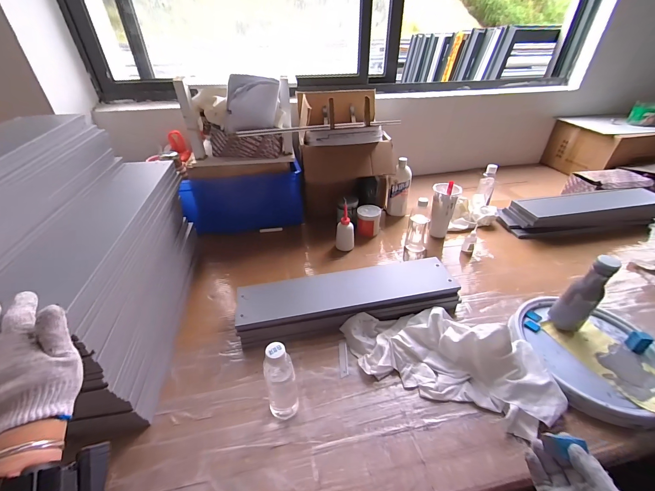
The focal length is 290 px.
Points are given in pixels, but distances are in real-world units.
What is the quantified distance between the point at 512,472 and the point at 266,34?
156.2cm

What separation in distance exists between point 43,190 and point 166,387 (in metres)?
0.441

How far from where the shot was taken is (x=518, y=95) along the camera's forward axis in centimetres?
151.6

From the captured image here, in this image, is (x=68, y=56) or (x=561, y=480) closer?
(x=561, y=480)

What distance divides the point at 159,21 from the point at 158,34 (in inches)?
1.78

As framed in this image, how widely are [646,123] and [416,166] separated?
117.7 cm

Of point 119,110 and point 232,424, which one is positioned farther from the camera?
point 119,110

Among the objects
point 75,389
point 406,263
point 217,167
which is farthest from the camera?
point 217,167

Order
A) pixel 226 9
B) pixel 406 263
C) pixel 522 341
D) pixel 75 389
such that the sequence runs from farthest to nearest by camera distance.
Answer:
pixel 226 9
pixel 406 263
pixel 522 341
pixel 75 389

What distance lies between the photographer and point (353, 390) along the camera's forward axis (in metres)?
0.623

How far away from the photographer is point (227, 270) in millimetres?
983

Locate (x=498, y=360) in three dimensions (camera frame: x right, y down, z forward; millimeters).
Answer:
(358, 241, 610)

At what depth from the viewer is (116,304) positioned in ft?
1.536

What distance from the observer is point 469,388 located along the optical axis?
60.8cm

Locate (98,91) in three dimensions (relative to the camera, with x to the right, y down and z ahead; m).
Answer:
(-0.899, -0.605, 1.139)

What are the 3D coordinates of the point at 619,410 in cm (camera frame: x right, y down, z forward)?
(54.1, 30.6, 54.0)

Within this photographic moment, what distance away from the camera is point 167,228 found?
0.737 metres

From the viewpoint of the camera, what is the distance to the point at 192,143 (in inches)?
37.93

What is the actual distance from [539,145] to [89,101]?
2.273 m

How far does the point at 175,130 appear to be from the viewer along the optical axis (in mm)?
1160

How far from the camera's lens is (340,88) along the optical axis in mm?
1348

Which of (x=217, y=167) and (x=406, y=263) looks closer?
(x=406, y=263)

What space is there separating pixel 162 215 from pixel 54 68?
75.7 centimetres
